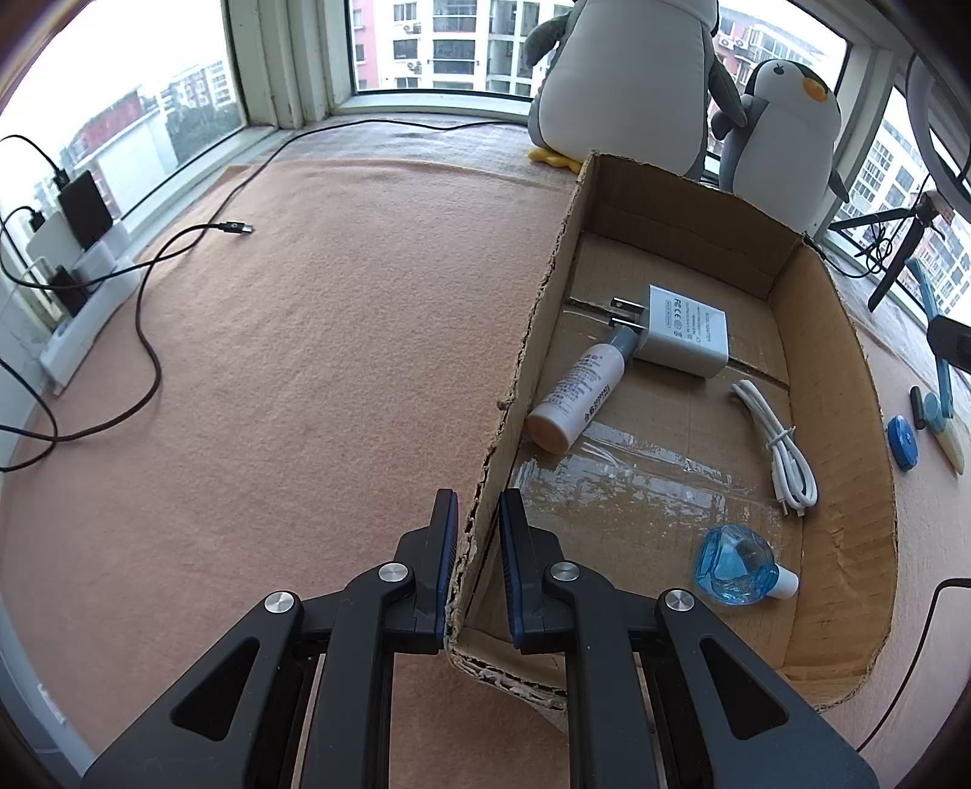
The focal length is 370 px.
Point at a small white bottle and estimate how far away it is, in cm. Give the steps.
Location: (571, 403)
Opposite edges: (567, 372), (603, 402)
Size in pixels = √((603 − 567)² + (402 − 372)²) = 47 px
True size ≈ 1.9 cm
Depth = focal length × true size / size in pixels = 370 × 1.9 / 47 = 15.0 cm
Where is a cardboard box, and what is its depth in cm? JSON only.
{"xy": [672, 461], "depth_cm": 14.8}
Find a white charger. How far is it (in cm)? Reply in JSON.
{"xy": [683, 332], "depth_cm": 15.7}
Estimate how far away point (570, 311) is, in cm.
19.0
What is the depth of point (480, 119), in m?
0.36
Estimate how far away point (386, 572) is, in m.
0.08
